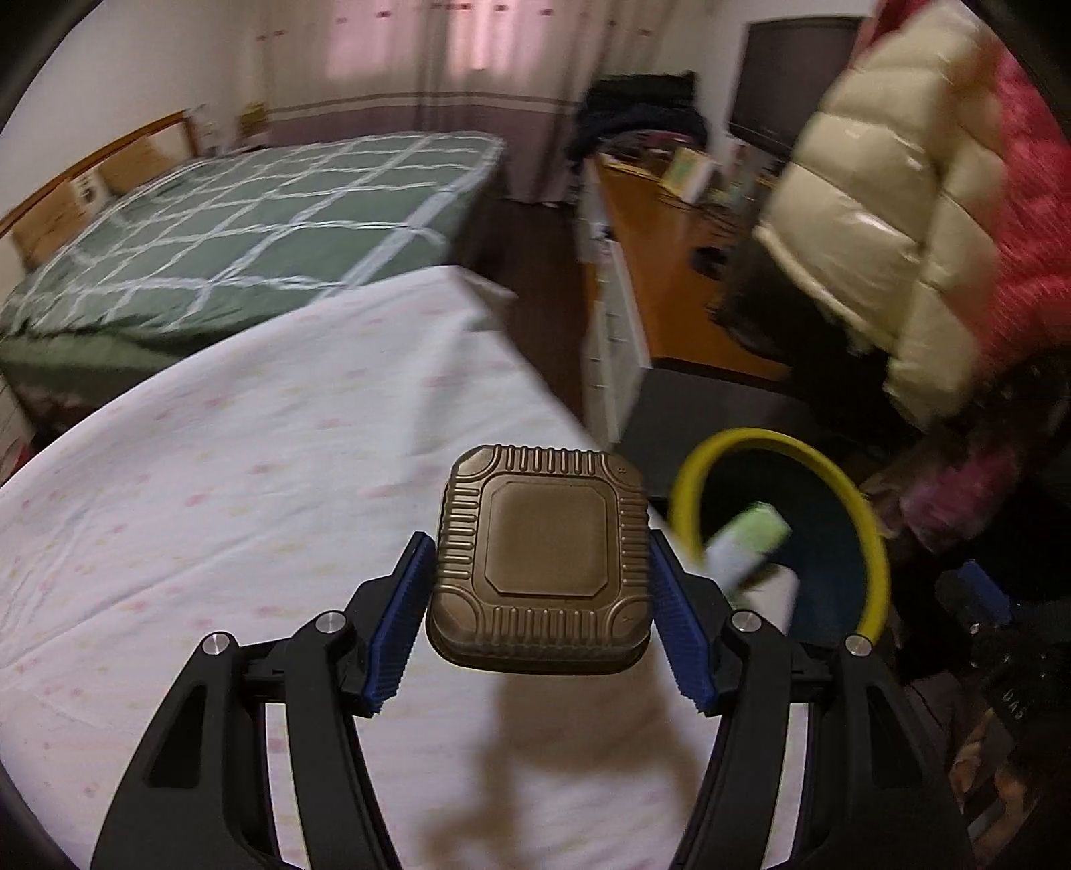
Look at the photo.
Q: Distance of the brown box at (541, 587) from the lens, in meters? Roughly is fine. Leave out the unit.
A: 0.09
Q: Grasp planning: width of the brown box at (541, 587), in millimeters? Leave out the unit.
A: 51
